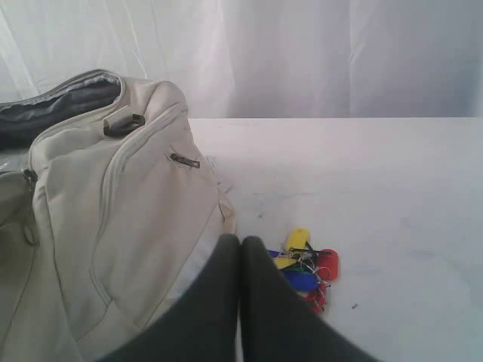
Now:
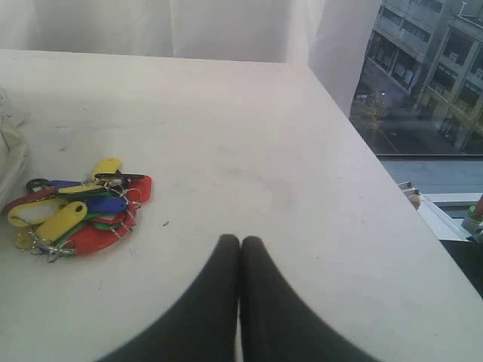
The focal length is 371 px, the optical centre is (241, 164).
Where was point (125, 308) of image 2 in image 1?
out of view
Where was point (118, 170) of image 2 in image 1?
[307, 242]
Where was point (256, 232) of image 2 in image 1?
[453, 332]
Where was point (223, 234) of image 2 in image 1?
[415, 328]
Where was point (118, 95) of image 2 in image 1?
[302, 161]
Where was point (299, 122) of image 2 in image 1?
out of view
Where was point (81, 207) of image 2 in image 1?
hidden
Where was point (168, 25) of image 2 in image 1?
[347, 86]
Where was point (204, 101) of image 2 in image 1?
[386, 166]
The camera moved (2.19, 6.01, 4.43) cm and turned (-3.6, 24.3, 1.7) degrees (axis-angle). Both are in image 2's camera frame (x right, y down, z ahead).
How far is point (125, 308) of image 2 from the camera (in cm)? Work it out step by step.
Match in image 1: out of view, so can't triangulate
Estimated depth ≈ 27.6 cm
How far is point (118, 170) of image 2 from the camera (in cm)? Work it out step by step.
Match in image 1: (307, 242)
Lens distortion: small
With the camera's turn undone = (307, 242) rotated by (3.6, -24.3, -1.7) degrees = (149, 219)
Disparity in y = 219 − 170 = 49 px
Pixels from centre = 219 − 164 = 55 px
Depth = (focal length × move down − pixels from centre × move ahead) / disparity = (371 × 6.01 − 55 × 4.43) / 49 = (2229.71 − 243.65) / 49 = 1986.06 / 49 = 40.5 cm
